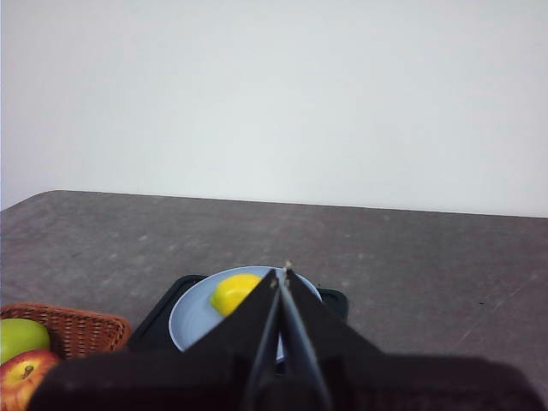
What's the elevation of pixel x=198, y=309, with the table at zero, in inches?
It's 0.7 inches up.
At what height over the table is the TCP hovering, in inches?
The tips are 11.3 inches up.
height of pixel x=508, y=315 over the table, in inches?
It's 0.0 inches up.
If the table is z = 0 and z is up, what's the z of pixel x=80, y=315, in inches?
It's 2.5 inches up.
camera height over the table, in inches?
The camera is at 14.5 inches.
